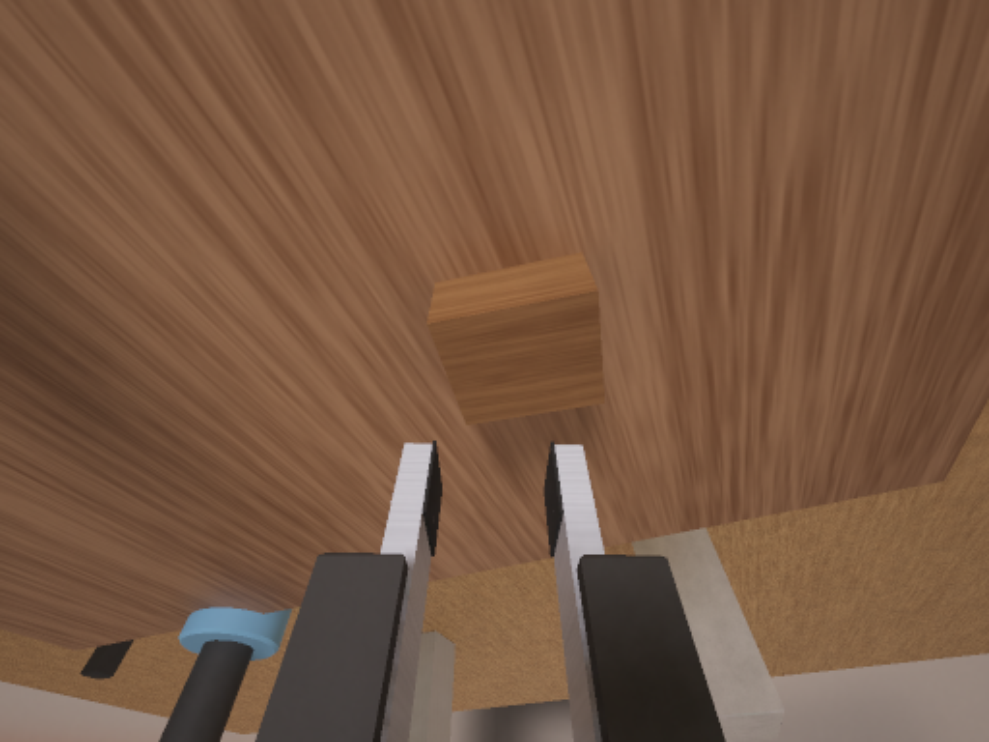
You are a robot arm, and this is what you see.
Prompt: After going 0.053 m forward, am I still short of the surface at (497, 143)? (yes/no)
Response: Yes

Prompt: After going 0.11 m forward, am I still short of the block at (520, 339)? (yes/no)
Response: No

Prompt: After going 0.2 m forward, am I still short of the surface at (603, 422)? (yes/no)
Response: No

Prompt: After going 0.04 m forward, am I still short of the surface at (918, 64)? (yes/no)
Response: Yes

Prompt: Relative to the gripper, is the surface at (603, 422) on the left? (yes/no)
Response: No

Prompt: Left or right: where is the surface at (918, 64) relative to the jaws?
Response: right

